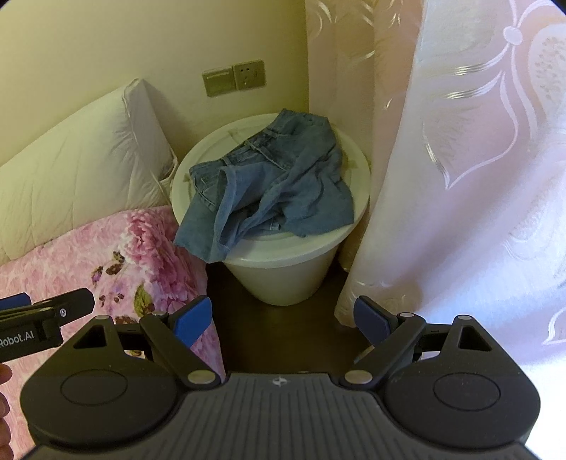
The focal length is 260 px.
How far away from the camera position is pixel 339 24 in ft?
1.265

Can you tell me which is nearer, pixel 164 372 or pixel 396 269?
pixel 164 372

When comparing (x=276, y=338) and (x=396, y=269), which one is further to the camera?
(x=276, y=338)

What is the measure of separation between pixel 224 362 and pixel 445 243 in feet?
2.778

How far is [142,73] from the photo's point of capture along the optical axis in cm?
52.8

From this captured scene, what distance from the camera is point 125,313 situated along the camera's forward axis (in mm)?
476

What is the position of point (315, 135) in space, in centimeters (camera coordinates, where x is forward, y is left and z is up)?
(63.1, -8.5, 26.9)

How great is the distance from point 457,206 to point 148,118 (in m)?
0.715

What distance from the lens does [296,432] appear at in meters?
0.041

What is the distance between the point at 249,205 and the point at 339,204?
17.8cm

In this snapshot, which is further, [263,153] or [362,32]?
[263,153]

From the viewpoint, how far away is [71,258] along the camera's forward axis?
1.829 feet

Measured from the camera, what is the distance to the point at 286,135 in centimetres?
65.0

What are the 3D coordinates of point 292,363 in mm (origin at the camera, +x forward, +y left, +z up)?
(897, -42, -444)

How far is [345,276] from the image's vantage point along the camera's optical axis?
1.003 meters

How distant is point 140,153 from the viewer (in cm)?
58.4

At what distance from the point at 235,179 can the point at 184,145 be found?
47.8 centimetres
